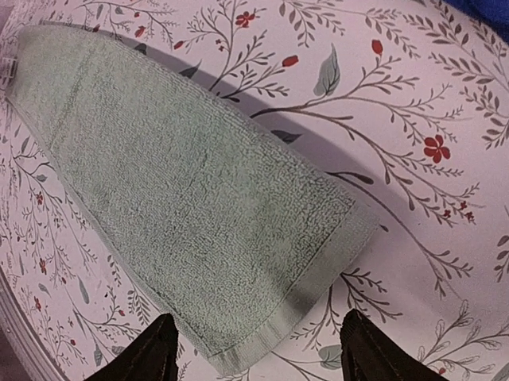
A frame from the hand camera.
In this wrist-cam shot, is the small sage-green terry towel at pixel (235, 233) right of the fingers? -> nope
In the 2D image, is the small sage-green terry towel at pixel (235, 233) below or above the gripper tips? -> The small sage-green terry towel at pixel (235, 233) appears above the gripper tips in the 2D image.
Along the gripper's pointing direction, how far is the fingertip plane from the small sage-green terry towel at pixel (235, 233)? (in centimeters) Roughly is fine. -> 5 centimeters more.
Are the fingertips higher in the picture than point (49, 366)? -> Yep.
